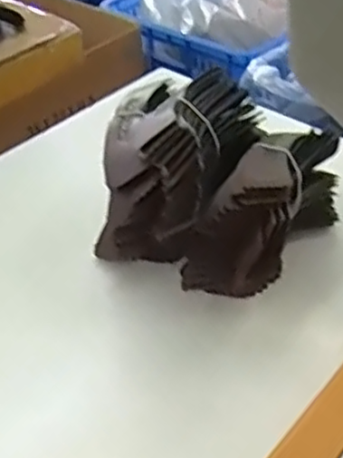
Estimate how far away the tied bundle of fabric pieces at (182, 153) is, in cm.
53.5
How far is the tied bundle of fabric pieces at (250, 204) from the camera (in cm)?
51.9
